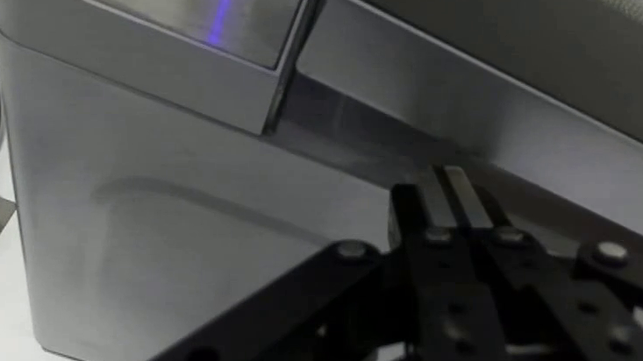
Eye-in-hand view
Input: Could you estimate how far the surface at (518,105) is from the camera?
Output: 15.0cm
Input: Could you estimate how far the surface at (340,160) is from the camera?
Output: 17.1cm
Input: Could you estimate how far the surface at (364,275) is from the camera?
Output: 11.5cm
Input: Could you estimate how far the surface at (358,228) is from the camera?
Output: 19.1cm
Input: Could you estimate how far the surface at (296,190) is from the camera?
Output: 18.2cm
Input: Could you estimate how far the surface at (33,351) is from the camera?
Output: 39.1cm
